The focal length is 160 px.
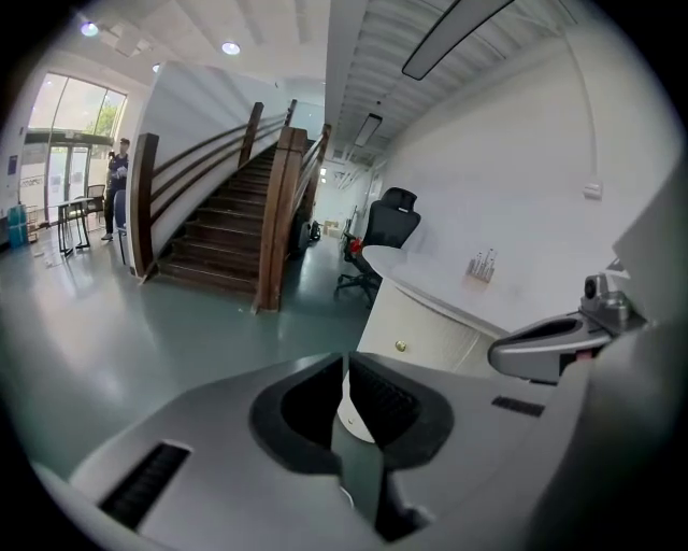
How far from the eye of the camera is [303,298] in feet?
4.97

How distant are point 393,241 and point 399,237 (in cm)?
6.7

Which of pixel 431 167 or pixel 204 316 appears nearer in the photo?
pixel 204 316

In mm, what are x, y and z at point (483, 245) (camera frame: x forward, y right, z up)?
(887, 937, 201)

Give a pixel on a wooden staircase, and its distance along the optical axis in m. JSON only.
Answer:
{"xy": [232, 237], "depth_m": 1.518}

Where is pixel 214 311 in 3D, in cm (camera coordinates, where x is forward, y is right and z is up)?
(99.7, -95.5, -26.5)

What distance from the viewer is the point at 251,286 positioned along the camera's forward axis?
4.245 ft

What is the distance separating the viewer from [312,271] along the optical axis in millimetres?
2179

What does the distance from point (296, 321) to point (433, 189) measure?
1817 millimetres

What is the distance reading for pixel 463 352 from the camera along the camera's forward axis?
0.29 meters

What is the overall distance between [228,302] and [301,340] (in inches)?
26.86

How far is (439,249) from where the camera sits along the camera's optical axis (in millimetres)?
1315

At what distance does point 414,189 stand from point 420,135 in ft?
2.92

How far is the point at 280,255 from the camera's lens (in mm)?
1071

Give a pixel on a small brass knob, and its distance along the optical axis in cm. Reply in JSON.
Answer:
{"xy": [400, 348], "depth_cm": 35.9}

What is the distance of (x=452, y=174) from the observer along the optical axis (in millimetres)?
1191

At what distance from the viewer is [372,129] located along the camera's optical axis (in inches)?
80.26

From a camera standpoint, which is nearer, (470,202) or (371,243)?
(470,202)

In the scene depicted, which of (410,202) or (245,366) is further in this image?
(410,202)
